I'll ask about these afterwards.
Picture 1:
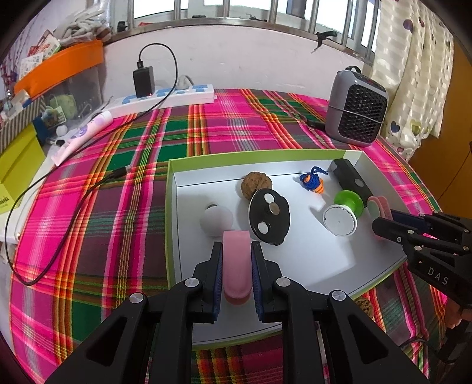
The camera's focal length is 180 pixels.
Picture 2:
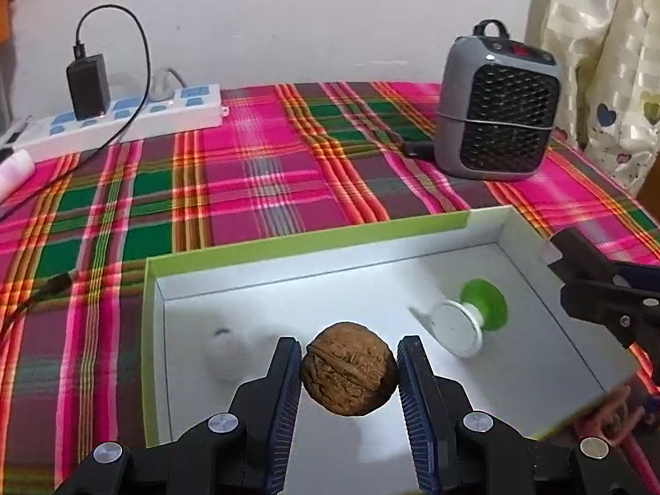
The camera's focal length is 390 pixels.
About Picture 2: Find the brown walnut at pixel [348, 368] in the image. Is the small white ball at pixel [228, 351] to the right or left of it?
left
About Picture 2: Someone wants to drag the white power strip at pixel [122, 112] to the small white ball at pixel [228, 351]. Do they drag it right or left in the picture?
right
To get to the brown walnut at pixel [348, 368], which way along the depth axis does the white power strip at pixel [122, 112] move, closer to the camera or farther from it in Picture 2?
closer
